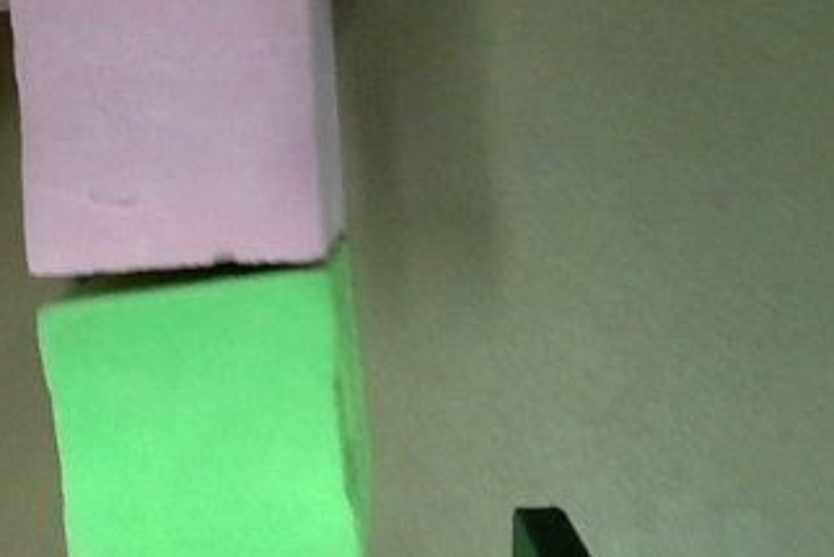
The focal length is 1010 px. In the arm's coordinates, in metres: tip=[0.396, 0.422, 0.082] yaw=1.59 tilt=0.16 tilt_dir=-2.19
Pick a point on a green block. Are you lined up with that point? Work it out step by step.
Green block: pixel (208, 397)
Spot straight below the gripper: (248, 467)
Offset right in the image ≈ -0.008 m
Offset up in the image ≈ 0.013 m
Image right, in the arm's axes = (cos(yaw), sin(yaw)) = (cos(1.59), sin(1.59)) = (-0.019, 1.000)
Image up, in the arm's axes = (-sin(yaw), cos(yaw)) = (-1.000, -0.019)
Move = offset right × image right + offset up × image up = -0.008 × (-0.019, 1.000) + 0.013 × (-1.000, -0.019) = (-0.013, -0.008) m
New position = tip + move = (0.396, 0.422) + (-0.013, -0.008) = (0.383, 0.414) m
Distance to move = √((-0.013)² + (-0.008)²) = 0.015 m
Lined up (within 0.02 m)? 0.015 < 0.02, so yes
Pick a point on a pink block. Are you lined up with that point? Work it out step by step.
Pink block: pixel (172, 66)
Spot straight below the gripper: (248, 467)
Offset right in the image ≈ -0.015 m
Offset up in the image ≈ 0.077 m
Image right, in the arm's axes = (cos(yaw), sin(yaw)) = (cos(1.59), sin(1.59)) = (-0.019, 1.000)
Image up, in the arm's axes = (-sin(yaw), cos(yaw)) = (-1.000, -0.019)
Move = offset right × image right + offset up × image up = -0.015 × (-0.019, 1.000) + 0.077 × (-1.000, -0.019) = (-0.077, -0.016) m
New position = tip + move = (0.396, 0.422) + (-0.077, -0.016) = (0.319, 0.406) m
Distance to move = √((-0.077)² + (-0.016)²) = 0.079 m
Lined up (within 0.02 m)? 0.079 ≥ 0.02, so no
